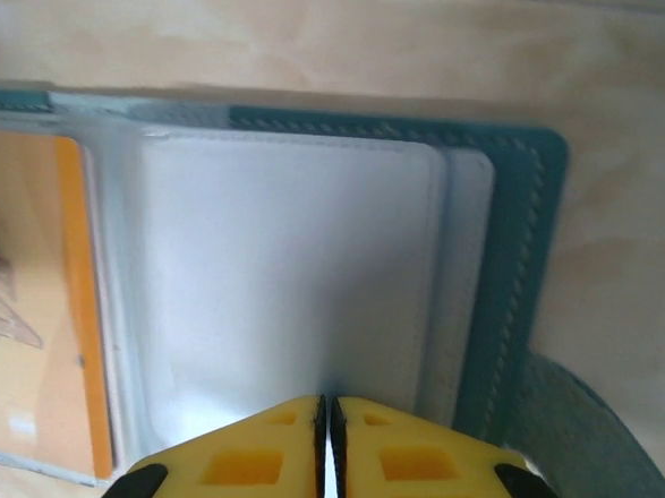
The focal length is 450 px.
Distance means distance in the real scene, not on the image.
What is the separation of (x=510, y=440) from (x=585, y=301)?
1.21 inches

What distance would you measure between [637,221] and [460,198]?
2.9 centimetres

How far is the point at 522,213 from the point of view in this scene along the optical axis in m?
0.075

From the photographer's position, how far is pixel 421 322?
0.273 feet

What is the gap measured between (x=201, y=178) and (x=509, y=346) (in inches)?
2.61

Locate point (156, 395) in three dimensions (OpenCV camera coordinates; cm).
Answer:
(-4.2, 3.5, 10.7)

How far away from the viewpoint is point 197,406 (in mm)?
105

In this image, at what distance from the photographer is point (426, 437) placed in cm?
7.1

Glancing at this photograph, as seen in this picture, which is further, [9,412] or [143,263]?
[9,412]

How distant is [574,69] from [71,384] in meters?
0.126

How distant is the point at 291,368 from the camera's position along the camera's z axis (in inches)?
3.68

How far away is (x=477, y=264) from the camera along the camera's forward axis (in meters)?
0.078

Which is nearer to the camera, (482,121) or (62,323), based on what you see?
(482,121)

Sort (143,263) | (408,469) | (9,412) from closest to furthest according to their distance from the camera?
1. (408,469)
2. (143,263)
3. (9,412)

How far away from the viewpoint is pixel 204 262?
9.1 centimetres

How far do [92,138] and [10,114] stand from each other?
2.3 cm

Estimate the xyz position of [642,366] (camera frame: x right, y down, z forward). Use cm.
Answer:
(5.6, 2.1, 7.9)

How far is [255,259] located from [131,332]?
0.125 ft

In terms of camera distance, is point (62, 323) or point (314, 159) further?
point (62, 323)

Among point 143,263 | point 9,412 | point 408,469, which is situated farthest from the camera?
point 9,412

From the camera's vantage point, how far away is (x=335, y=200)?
0.081m

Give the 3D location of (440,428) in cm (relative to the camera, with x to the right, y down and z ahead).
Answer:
(1.8, 3.0, 7.4)

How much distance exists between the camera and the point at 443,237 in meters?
0.078
